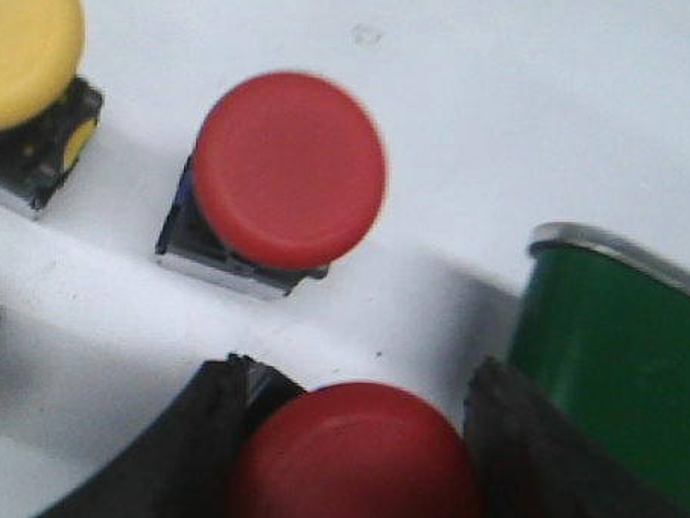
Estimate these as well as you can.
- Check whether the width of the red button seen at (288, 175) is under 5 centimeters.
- yes
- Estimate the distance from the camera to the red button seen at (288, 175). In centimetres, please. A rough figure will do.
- That's 14 centimeters.
